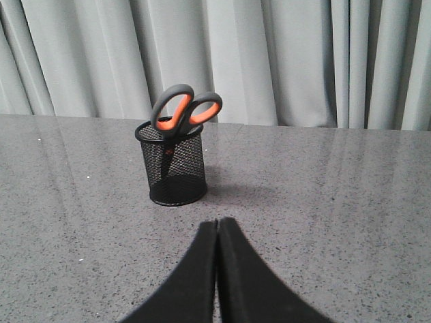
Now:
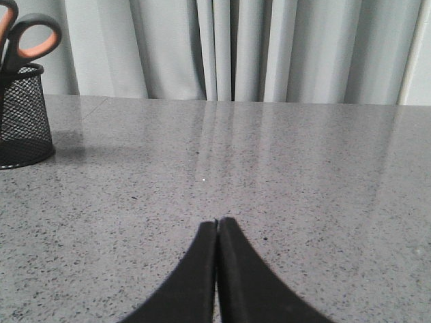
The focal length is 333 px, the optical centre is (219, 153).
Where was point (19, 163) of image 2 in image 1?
[183, 201]
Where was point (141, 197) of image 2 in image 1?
[284, 249]
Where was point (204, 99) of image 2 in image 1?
[335, 125]
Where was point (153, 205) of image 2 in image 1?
[295, 258]
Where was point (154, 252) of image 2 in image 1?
hidden
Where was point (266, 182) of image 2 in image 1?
[409, 243]
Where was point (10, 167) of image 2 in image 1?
[177, 204]
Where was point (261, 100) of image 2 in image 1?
[399, 127]
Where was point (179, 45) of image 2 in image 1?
[311, 75]
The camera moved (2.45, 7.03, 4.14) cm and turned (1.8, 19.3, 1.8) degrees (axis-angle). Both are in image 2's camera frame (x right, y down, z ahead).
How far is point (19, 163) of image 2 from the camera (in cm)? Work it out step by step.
Match in image 1: (183, 201)
Lens distortion: small
Without the rotation = (183, 201) rotated by (-1.8, -19.3, -1.8) degrees = (62, 220)
Shift in y = 220 - 163 = 57 px
Pixels from centre = 220 - 153 = 67 px
Depth = (focal length * move down - pixels from centre * move ahead) / shift = (333 * 7.03 - 67 * 4.14) / 57 = (2340.99 - 277.38) / 57 = 2063.61 / 57 = 36.2 cm
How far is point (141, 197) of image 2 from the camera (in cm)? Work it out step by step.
Match in image 1: (284, 249)
Lens distortion: small
Without the rotation = (284, 249) rotated by (-1.8, -19.3, -1.8) degrees = (174, 259)
Shift in y = 259 - 197 = 62 px
Pixels from centre = 259 - 153 = 106 px
Depth = (focal length * move down - pixels from centre * move ahead) / shift = (333 * 7.03 - 106 * 4.14) / 62 = (2340.99 - 438.84) / 62 = 1902.15 / 62 = 30.7 cm
